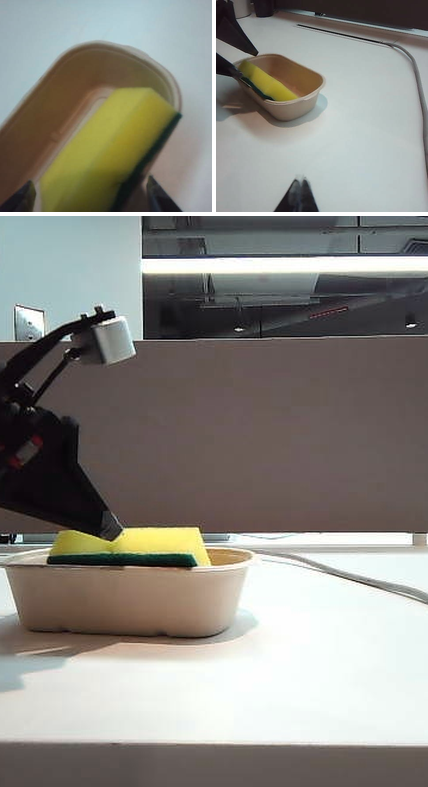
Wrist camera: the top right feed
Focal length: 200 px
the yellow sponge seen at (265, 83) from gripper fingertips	25.6 cm
